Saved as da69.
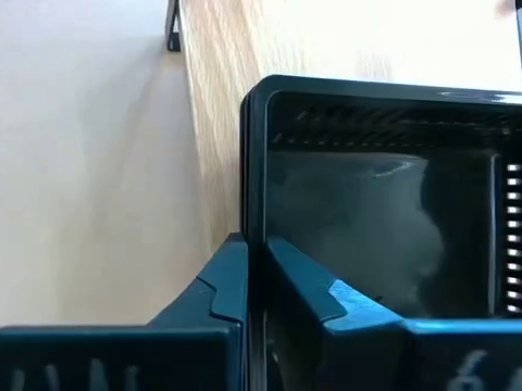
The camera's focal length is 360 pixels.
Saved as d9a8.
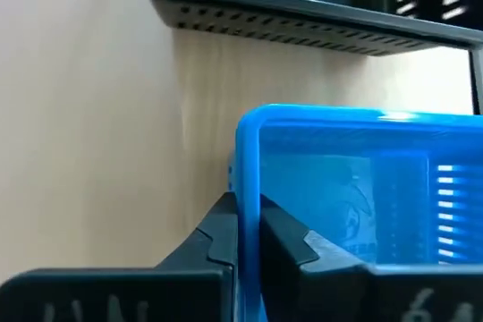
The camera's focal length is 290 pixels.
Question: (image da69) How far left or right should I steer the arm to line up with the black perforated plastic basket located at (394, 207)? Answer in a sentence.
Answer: I'd say 6.6 cm to the right.

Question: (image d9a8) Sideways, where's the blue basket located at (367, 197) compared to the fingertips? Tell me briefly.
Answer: Estimate: 7.6 cm to the right.

